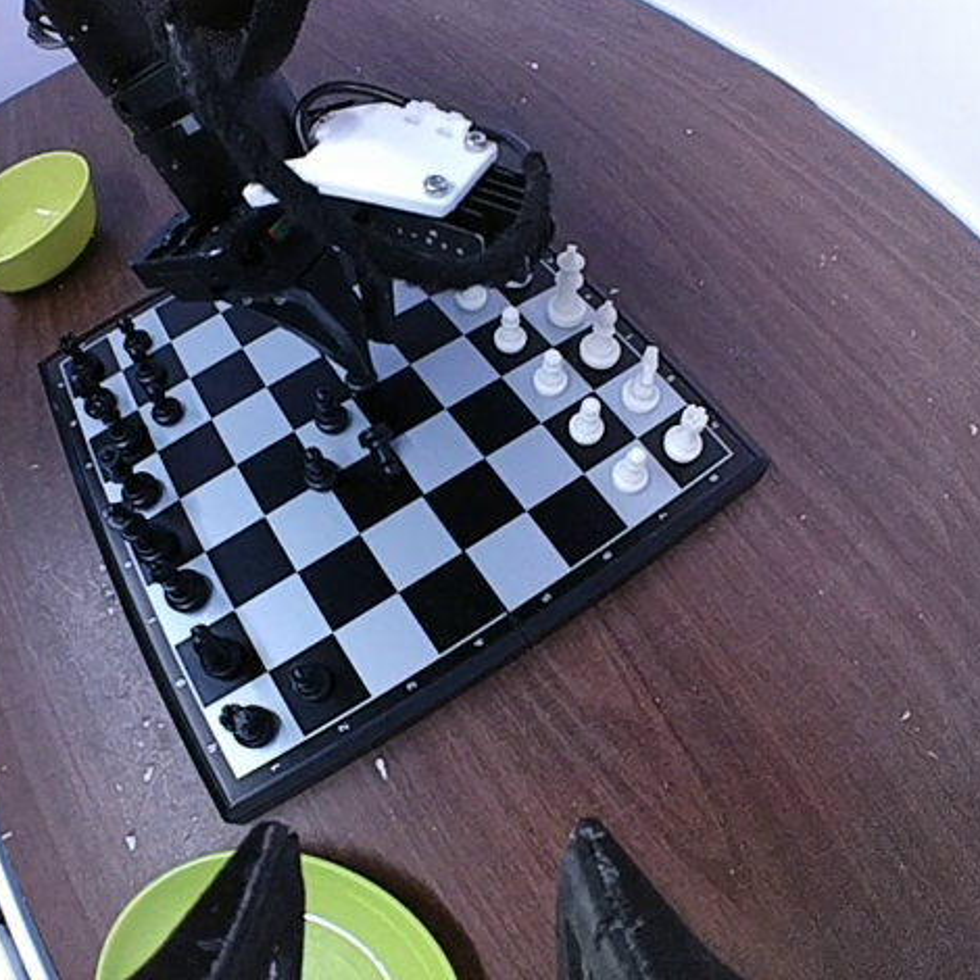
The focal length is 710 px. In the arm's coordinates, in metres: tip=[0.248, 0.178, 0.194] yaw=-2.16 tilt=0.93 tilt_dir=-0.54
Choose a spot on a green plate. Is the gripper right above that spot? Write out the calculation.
Green plate: pixel (365, 937)
Going straight down, the gripper lands at: (458, 847)
Offset right in the picture ≈ -0.035 m
Offset up in the picture ≈ -0.037 m
Picture right, in the arm's axes = (cos(yaw), sin(yaw)) = (cos(-2.16), sin(-2.16)) = (-0.556, -0.831)
Picture up, in the arm's axes = (-sin(yaw), cos(yaw)) = (0.831, -0.556)
Move = offset right · picture right + offset up · picture up = -0.035 · (-0.556, -0.831) + (-0.037) · (0.831, -0.556) = (-0.011, 0.050) m
New position = tip + move = (0.248, 0.178) + (-0.011, 0.050) = (0.237, 0.228) m
Distance to move = √((-0.011)² + 0.050²) = 0.051 m
Lined up (within 0.02 m)? 0.051 ≥ 0.02, so no
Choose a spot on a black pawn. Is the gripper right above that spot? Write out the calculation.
Black pawn: pixel (253, 724)
Going straight down, the gripper lands at: (458, 847)
Offset right in the picture ≈ -0.079 m
Offset up in the picture ≈ 0.047 m
Picture right, in the arm's axes = (cos(yaw), sin(yaw)) = (cos(-2.16), sin(-2.16)) = (-0.556, -0.831)
Picture up, in the arm's axes = (-sin(yaw), cos(yaw)) = (0.831, -0.556)
Move = offset right · picture right + offset up · picture up = -0.079 · (-0.556, -0.831) + 0.047 · (0.831, -0.556) = (0.083, 0.040) m
New position = tip + move = (0.248, 0.178) + (0.083, 0.040) = (0.331, 0.218) m
Distance to move = √(0.083² + 0.040²) = 0.092 m
Lined up (within 0.02 m)? 0.092 ≥ 0.02, so no
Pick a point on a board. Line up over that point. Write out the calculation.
Board: pixel (415, 582)
Going straight down, the gripper lands at: (458, 847)
Offset right in the picture ≈ -0.014 m
Offset up in the picture ≈ 0.107 m
Picture right, in the arm's axes = (cos(yaw), sin(yaw)) = (cos(-2.16), sin(-2.16)) = (-0.556, -0.831)
Picture up, in the arm's axes = (-sin(yaw), cos(yaw)) = (0.831, -0.556)
Move = offset right · picture right + offset up · picture up = -0.014 · (-0.556, -0.831) + 0.107 · (0.831, -0.556) = (0.097, -0.048) m
New position = tip + move = (0.248, 0.178) + (0.097, -0.048) = (0.345, 0.130) m
Distance to move = √(0.097² + (-0.048)²) = 0.108 m
Lined up before the move (within 0.02 m)? 0.108 ≥ 0.02, so no
